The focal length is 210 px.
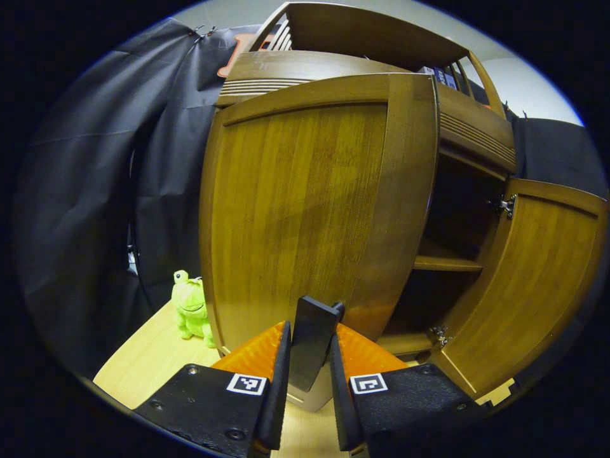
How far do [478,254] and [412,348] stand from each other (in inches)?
11.44

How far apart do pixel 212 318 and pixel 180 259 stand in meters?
0.415

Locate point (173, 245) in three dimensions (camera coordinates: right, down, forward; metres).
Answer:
(-0.447, 0.064, 0.587)

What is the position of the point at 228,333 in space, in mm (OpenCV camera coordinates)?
(-136, 209, 297)

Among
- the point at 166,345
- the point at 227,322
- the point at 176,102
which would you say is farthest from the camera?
the point at 176,102

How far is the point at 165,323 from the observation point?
0.432 metres

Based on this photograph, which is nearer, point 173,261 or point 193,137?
point 193,137

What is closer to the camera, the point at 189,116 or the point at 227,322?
the point at 227,322

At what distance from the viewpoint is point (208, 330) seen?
15.44 inches

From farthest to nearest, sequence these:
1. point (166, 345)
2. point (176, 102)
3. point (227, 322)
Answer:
point (176, 102), point (166, 345), point (227, 322)

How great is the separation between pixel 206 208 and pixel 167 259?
503 millimetres

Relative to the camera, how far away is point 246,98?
0.206 metres

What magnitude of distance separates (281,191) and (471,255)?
0.404 metres

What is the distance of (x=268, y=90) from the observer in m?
0.203

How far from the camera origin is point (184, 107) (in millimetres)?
474

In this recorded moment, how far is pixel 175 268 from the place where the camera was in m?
0.616

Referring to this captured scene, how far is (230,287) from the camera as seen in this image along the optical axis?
0.801 ft

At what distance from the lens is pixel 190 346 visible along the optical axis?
38.6 centimetres

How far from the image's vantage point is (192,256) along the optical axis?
2.127 ft

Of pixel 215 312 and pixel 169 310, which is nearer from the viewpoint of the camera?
pixel 215 312

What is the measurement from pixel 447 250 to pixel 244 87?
19.82 inches

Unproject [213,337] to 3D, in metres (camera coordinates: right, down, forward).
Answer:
(-0.199, 0.263, 0.346)

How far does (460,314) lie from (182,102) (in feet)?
3.413
